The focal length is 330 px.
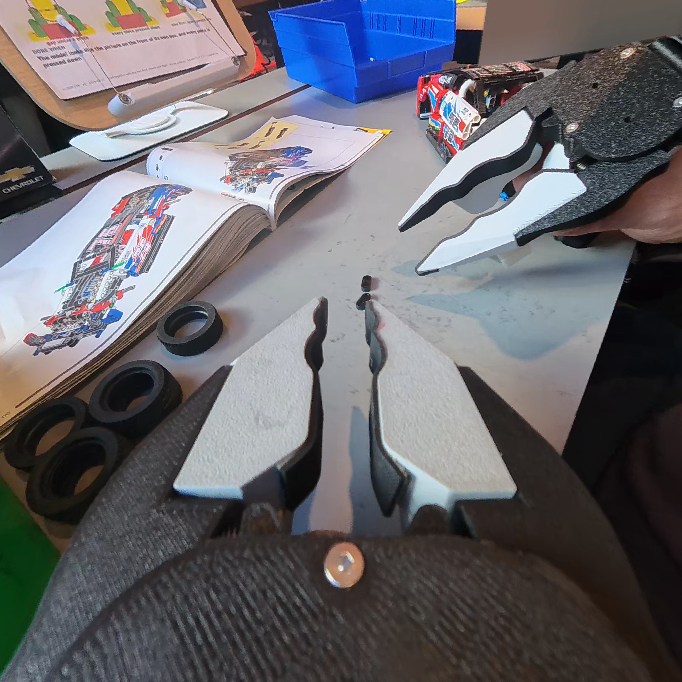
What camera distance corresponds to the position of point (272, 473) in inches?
2.67

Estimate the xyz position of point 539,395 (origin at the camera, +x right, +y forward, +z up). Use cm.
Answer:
(11.4, 18.9, -3.1)

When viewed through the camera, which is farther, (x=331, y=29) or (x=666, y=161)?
(x=331, y=29)

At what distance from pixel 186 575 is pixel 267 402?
39 mm

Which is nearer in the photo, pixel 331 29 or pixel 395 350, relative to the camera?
pixel 395 350

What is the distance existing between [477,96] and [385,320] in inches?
14.34

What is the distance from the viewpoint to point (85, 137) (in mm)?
546

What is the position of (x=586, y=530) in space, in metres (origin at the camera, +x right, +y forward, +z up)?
(0.043, 0.058, -0.033)

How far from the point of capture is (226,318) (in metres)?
0.254

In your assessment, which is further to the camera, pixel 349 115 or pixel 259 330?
pixel 349 115

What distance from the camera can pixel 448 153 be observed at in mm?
380

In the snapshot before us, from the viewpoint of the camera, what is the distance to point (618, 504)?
8.15 inches

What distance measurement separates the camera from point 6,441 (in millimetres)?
204

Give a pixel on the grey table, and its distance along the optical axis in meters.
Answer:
(487,344), 0.215 meters

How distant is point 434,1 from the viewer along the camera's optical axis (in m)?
0.542

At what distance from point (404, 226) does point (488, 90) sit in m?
0.234

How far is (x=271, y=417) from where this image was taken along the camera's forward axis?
80mm

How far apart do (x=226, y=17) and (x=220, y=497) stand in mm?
701
